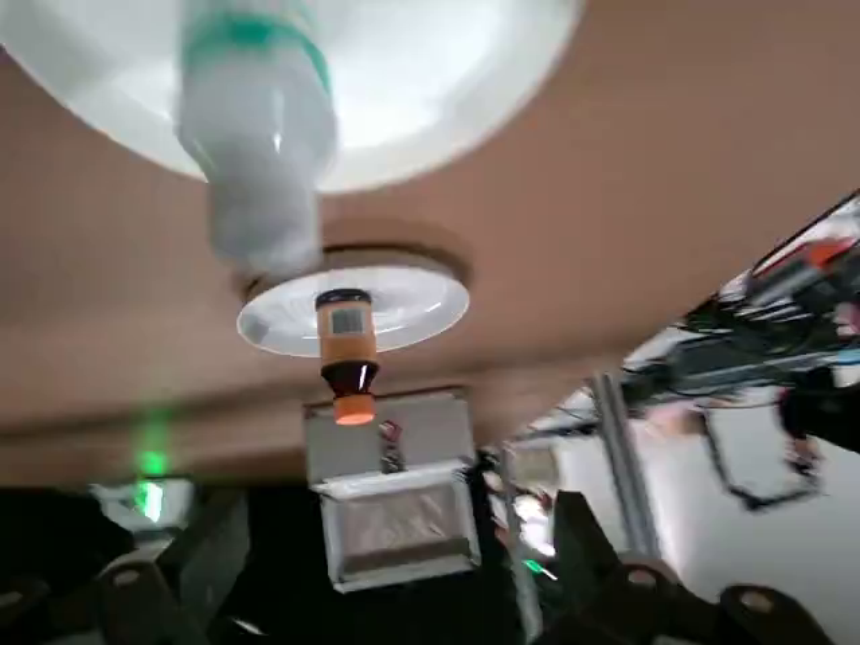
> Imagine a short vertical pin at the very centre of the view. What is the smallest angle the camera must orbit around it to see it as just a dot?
70 degrees
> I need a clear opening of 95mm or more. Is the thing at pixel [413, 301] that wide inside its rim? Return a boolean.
True
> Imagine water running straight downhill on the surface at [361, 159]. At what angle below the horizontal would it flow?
27 degrees
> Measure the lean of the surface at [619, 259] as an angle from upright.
90 degrees
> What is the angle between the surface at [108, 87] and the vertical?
65 degrees
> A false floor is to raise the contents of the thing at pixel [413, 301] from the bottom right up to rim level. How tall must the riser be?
15mm
